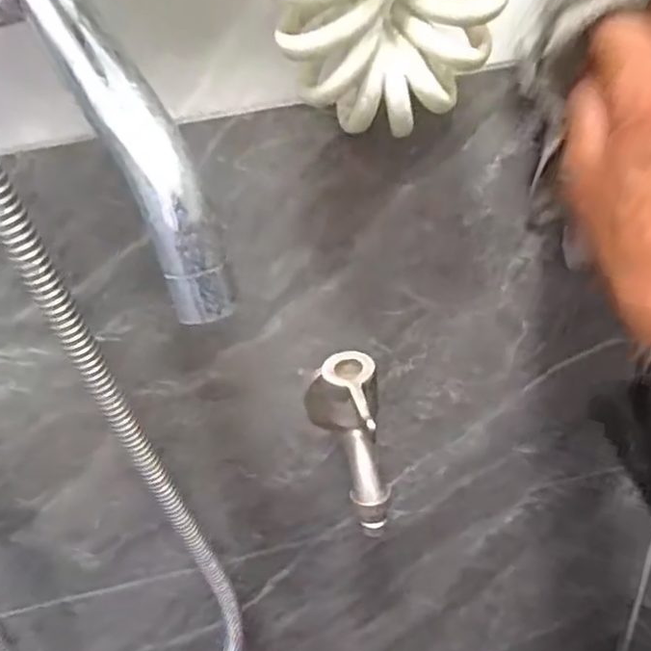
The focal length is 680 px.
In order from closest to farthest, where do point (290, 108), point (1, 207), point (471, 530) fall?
1. point (1, 207)
2. point (290, 108)
3. point (471, 530)

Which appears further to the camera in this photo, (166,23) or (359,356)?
(359,356)

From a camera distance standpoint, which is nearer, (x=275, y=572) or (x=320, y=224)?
(x=320, y=224)

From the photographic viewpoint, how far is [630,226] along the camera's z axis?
28.7 centimetres

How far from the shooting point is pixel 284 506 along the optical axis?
18.05 inches

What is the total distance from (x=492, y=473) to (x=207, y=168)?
296 mm

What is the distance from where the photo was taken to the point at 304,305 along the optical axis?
1.277ft

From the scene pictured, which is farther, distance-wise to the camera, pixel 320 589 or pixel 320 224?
pixel 320 589

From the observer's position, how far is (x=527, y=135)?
14.30 inches

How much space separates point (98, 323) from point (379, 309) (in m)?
0.155

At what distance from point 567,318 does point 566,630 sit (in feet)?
1.141

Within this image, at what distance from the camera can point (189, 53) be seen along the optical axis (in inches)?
12.42

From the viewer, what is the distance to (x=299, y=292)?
384 mm

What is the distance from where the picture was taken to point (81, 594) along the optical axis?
0.468 metres

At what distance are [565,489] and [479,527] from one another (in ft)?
0.237

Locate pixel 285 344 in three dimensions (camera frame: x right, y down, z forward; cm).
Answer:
(-2.2, 1.4, 40.0)

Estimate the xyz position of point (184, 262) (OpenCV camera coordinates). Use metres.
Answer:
(-0.046, -0.019, 0.234)

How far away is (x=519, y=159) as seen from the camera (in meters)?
0.368

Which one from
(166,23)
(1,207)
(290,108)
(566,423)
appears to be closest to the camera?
(1,207)

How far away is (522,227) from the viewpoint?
0.385 m

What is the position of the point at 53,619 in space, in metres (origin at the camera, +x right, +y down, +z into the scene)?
(-0.196, 0.216, 0.475)

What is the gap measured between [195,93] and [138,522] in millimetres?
271

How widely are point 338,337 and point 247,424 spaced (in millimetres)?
80
